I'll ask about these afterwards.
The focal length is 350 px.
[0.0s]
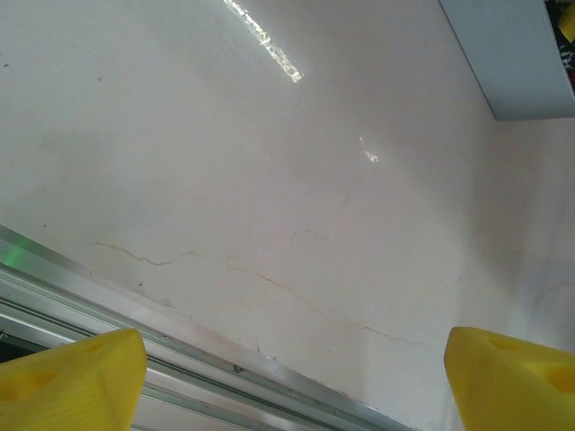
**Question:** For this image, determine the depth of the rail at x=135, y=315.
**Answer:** roughly 0.230m

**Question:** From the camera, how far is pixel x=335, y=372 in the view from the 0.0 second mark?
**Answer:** roughly 0.327m

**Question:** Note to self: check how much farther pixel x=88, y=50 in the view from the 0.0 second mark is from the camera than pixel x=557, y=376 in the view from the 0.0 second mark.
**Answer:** roughly 0.123m

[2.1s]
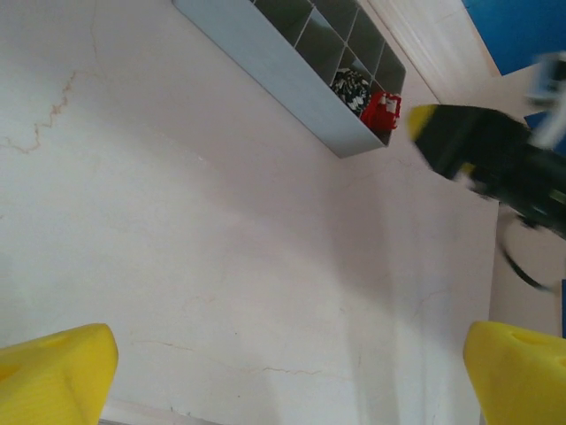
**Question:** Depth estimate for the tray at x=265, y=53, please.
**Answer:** roughly 0.390m

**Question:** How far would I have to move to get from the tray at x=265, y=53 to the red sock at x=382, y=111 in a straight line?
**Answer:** roughly 0.172m

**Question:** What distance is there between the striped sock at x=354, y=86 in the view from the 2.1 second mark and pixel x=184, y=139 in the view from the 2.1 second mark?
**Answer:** roughly 0.228m

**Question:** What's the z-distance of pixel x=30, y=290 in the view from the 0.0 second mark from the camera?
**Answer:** roughly 0.200m

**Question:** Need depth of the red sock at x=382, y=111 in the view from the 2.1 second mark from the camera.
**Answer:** roughly 0.459m

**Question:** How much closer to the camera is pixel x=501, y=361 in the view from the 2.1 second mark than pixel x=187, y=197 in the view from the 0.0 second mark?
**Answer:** 0.155m

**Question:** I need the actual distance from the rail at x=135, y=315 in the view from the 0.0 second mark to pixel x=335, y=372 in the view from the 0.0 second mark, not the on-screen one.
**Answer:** roughly 0.192m

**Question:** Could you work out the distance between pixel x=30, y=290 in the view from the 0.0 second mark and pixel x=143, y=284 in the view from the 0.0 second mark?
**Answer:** roughly 0.060m

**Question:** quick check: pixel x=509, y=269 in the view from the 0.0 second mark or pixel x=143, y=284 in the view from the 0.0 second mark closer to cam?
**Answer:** pixel x=143, y=284 in the view from the 0.0 second mark

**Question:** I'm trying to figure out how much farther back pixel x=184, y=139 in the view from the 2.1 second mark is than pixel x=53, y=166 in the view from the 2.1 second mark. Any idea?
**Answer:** roughly 0.079m

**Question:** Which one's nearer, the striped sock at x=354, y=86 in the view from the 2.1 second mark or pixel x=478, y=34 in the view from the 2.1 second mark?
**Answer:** the striped sock at x=354, y=86 in the view from the 2.1 second mark

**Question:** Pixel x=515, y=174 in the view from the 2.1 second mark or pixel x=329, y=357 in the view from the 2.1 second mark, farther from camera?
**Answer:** pixel x=329, y=357 in the view from the 2.1 second mark

